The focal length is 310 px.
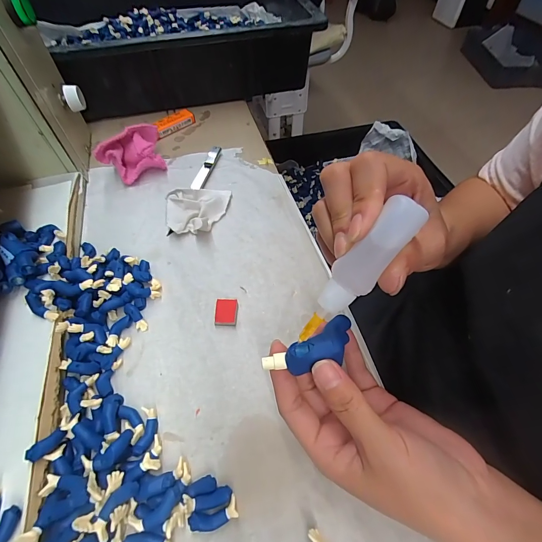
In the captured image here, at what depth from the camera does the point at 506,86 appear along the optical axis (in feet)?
6.32

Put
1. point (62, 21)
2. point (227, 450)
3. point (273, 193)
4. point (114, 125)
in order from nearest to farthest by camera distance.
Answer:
point (227, 450)
point (273, 193)
point (114, 125)
point (62, 21)

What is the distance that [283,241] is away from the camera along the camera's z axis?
12.32 inches

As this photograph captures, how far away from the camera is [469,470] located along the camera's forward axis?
161mm

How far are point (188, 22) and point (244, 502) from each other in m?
0.72

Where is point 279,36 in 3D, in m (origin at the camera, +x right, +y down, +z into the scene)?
(0.011, -0.297, 0.395)

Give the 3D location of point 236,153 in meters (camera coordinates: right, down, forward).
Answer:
(-0.042, -0.146, 0.389)

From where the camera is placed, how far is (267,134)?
4.492 ft

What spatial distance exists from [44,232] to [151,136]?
0.550ft

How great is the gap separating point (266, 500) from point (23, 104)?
14.91 inches

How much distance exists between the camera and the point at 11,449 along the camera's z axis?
0.645ft

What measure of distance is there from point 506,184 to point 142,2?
634 mm

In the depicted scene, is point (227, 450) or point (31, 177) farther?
point (31, 177)

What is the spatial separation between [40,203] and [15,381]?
19.0 centimetres

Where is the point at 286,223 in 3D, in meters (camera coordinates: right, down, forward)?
(0.016, -0.050, 0.326)

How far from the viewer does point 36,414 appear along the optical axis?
8.11 inches

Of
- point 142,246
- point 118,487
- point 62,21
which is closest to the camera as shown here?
point 118,487

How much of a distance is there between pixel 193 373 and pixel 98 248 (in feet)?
0.53

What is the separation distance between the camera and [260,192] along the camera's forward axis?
35.2 centimetres

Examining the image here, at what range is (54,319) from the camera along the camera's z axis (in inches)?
9.64

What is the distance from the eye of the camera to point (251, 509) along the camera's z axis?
0.19m

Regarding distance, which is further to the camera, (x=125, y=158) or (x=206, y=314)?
(x=125, y=158)

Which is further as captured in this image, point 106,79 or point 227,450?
point 106,79
